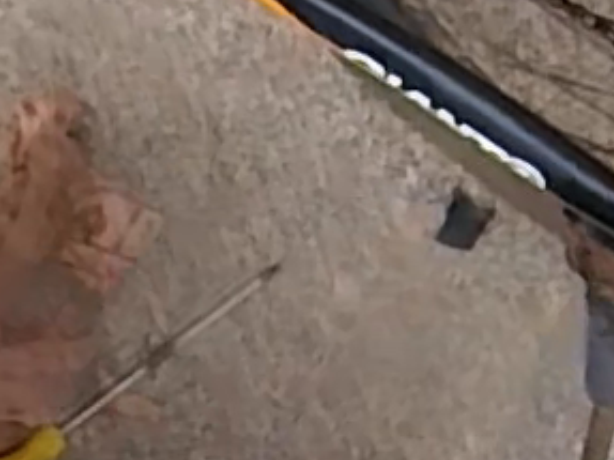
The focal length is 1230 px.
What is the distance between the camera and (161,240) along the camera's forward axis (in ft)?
2.345

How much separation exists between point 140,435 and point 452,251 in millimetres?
200

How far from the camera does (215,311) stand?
70.1 cm

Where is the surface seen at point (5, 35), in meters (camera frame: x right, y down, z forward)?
(-0.176, -0.115, 0.751)

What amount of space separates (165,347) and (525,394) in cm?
20.3

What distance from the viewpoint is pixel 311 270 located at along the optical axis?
70.4 cm

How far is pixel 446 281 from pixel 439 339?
34mm

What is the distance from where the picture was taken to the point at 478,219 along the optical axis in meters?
0.702

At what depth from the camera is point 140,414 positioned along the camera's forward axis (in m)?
0.683

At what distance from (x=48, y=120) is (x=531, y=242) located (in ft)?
0.916

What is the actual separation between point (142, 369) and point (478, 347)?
0.187 meters

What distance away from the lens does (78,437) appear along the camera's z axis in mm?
681

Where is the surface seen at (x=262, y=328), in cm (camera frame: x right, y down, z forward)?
(-2.5, 5.5, 69.7)

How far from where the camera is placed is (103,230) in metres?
0.703

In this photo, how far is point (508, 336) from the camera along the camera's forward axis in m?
0.693

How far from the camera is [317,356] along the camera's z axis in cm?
69.1

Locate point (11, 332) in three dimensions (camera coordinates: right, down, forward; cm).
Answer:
(-16.0, 5.6, 69.6)

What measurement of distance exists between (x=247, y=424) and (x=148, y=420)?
53 mm
